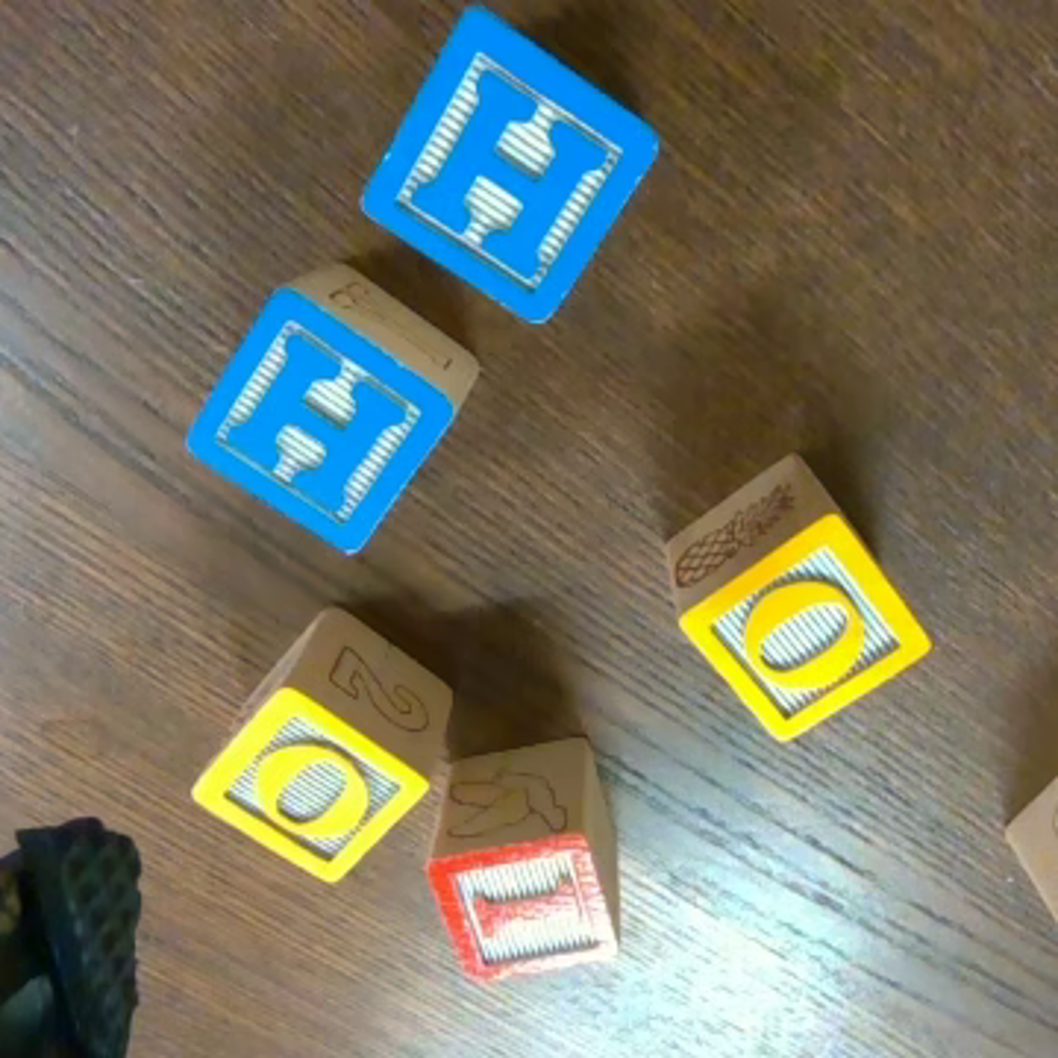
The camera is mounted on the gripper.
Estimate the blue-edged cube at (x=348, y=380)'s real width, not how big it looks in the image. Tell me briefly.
Roughly 3.0 cm.
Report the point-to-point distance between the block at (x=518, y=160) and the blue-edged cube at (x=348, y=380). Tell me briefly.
Just about 3.9 cm.
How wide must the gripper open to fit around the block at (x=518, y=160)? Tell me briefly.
Probably around 3.0 cm.
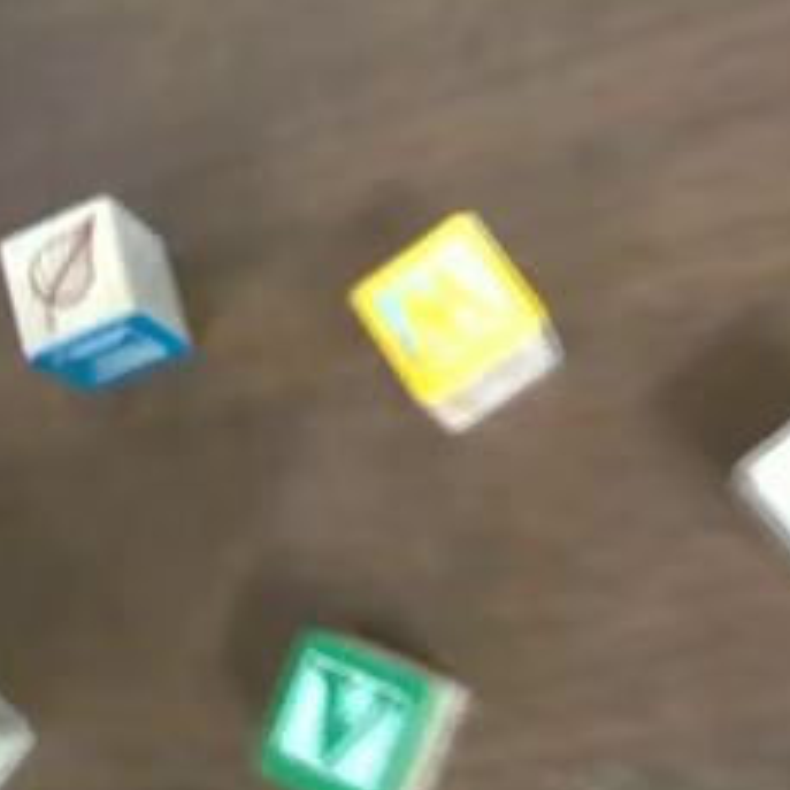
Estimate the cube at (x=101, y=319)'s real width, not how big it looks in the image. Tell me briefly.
Roughly 3.8 cm.
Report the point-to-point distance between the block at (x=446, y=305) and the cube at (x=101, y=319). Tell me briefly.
Just about 7.9 cm.
